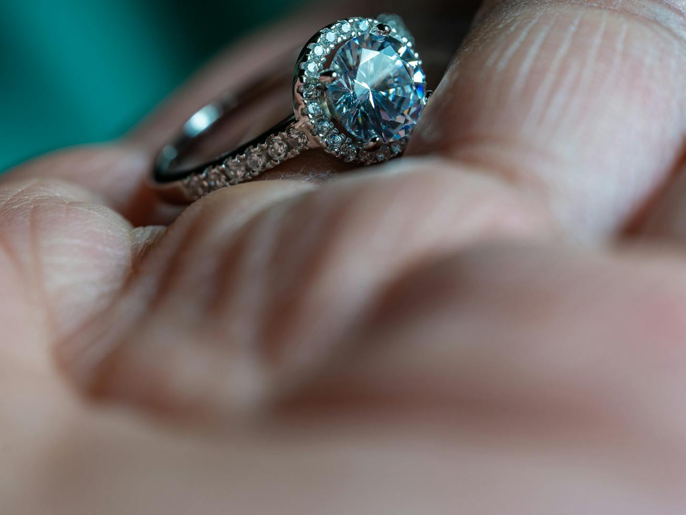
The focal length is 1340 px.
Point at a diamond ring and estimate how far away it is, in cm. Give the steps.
Location: (324, 115)
Edges: (151, 180), (421, 61)
Size in the image = √((421 − 151)² + (180 − 61)²) = 295 px
Actual size ≈ 2.1 cm
Depth = focal length × actual size ÷ size in the image = 1340 × 2.1 ÷ 295 = 9.5 cm
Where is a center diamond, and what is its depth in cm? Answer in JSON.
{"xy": [376, 88], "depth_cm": 9.3}
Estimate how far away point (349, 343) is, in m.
0.068
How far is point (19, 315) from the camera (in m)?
0.075
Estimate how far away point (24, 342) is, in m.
0.074
